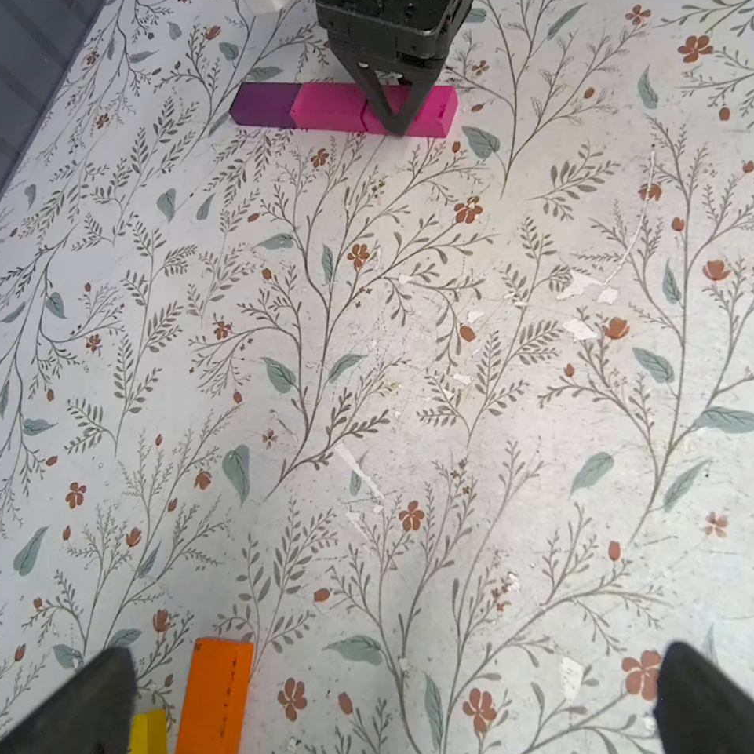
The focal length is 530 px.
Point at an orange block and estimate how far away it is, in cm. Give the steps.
Position in the image: (213, 743)
Endpoints: (178, 738), (238, 748)
Span in the image = √((238 - 178)² + (748 - 738)²) = 61 px
Real span ≈ 3.1 cm
Distance = focal length × real span / span in the image = 530 × 3.1 / 61 = 26.9 cm
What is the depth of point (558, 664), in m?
0.24
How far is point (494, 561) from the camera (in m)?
0.26
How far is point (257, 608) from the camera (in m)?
0.29
